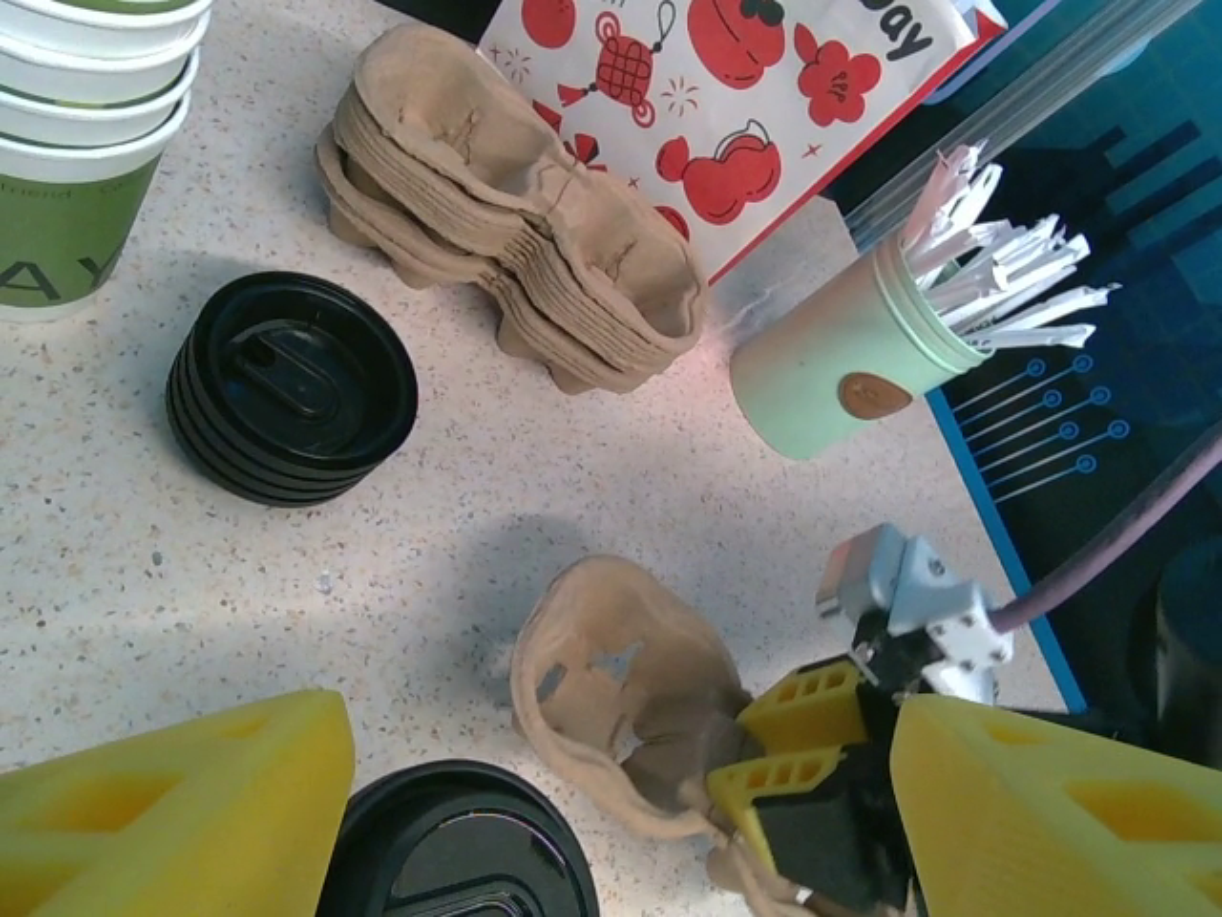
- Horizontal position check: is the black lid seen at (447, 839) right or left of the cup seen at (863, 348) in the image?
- Left.
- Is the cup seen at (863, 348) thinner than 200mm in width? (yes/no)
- Yes.
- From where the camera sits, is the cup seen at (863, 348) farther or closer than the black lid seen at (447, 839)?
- Farther.
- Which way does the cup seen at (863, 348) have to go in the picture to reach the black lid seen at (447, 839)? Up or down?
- Down.
